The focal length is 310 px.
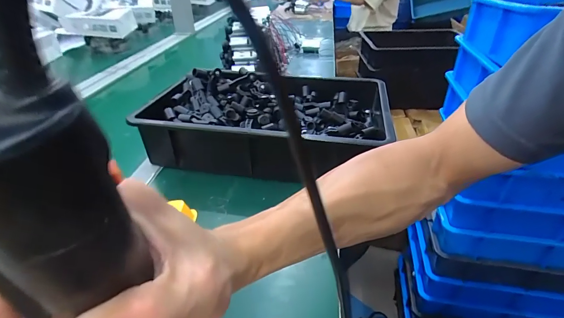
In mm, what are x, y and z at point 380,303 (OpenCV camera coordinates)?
(350, 515, 1121)

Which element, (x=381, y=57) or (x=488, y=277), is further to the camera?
(x=381, y=57)

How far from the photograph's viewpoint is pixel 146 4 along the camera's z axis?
4.462 feet

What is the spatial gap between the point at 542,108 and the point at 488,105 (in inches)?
1.38

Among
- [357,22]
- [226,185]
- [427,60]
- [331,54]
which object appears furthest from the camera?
[357,22]

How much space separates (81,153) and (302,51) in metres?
1.135

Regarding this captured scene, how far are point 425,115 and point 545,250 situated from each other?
72.4 centimetres

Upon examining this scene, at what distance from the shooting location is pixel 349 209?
0.236 meters

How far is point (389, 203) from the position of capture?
0.257 meters

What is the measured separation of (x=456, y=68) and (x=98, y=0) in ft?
4.837

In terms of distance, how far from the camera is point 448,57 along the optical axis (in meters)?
1.282

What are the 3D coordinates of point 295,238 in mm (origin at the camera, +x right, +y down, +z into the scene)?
(9, 52, 207)

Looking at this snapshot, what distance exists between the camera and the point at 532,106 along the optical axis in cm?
22.2

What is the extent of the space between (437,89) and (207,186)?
126.1cm

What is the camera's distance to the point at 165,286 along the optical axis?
0.375ft

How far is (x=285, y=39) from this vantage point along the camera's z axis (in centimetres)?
112.5

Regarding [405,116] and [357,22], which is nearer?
[405,116]

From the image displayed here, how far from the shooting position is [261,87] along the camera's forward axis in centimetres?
64.0

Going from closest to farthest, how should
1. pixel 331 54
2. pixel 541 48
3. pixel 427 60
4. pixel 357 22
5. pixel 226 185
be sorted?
1. pixel 541 48
2. pixel 226 185
3. pixel 331 54
4. pixel 427 60
5. pixel 357 22

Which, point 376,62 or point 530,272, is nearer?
point 530,272

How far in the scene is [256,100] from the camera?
584mm

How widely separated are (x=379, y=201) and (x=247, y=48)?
2.170ft

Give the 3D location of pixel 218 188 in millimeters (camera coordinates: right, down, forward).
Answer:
(-100, 46, 491)
